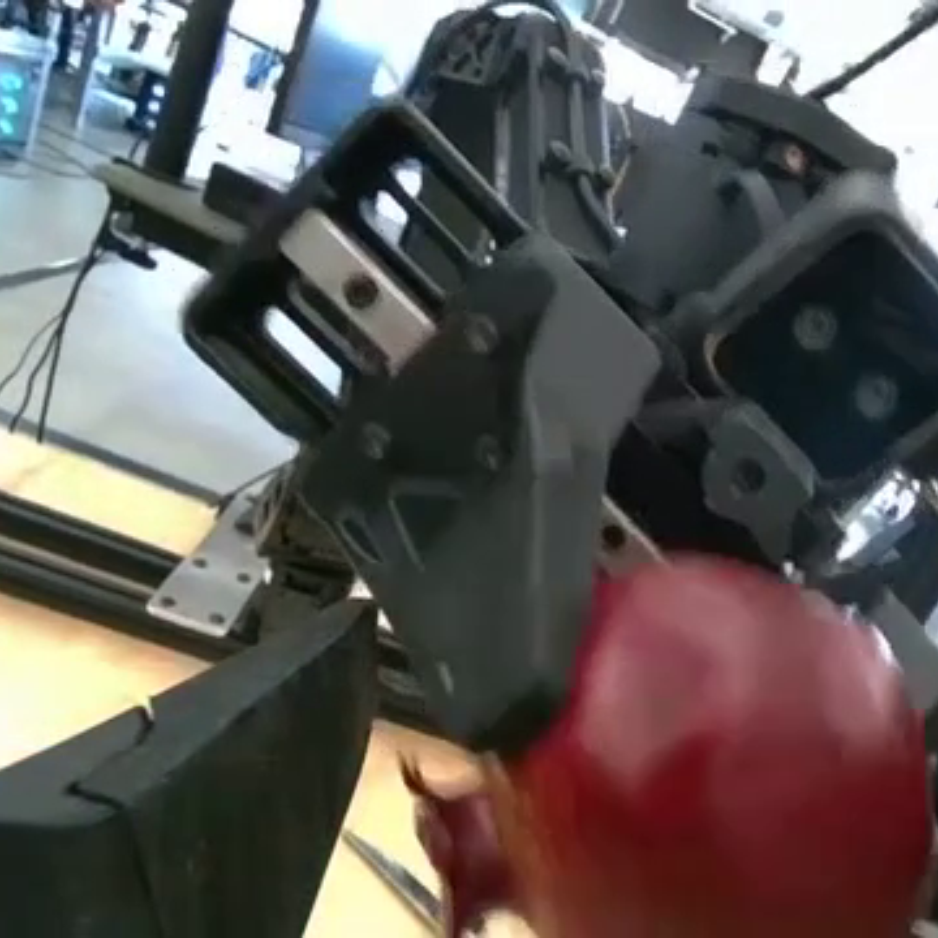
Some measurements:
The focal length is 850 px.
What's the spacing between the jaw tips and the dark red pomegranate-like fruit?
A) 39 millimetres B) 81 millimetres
A) 39 millimetres
